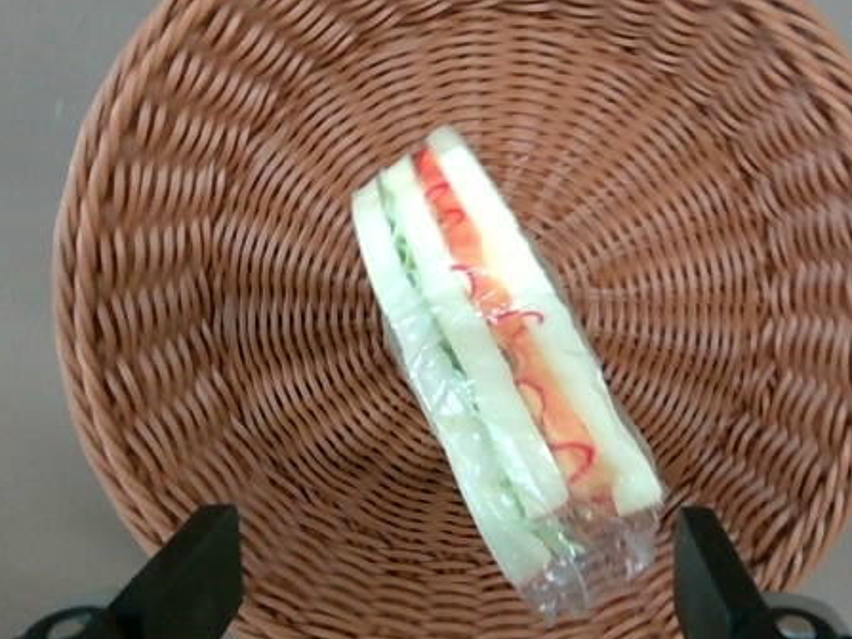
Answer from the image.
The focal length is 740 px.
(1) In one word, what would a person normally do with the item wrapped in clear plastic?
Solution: Eat
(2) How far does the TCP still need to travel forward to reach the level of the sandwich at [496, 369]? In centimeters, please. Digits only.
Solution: 4.5
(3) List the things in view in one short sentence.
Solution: There is a wrapped sandwich, a woven basket, a grey surface and two black gripper fingers.
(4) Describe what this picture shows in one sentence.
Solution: A sandwich in clear plastic wrap lies in a round brown woven basket, with two dark gripper fingers at the bottom edge of the view.
